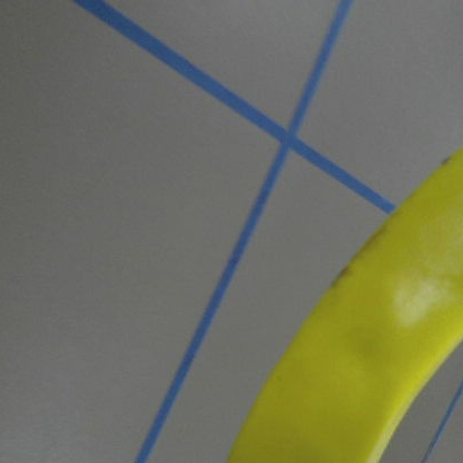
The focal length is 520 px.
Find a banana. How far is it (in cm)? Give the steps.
Location: (453, 250)
Edge pixels: (336, 280), (446, 356)
Span in pixels = sqrt((446 - 336)^2 + (356 - 280)^2) = 134 px
True span ≈ 3.2 cm
Depth = focal length * true span / span in pixels = 520 * 3.2 / 134 = 12.4 cm
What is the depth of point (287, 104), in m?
0.396
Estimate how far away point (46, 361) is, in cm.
35.8
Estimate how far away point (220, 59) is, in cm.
35.7
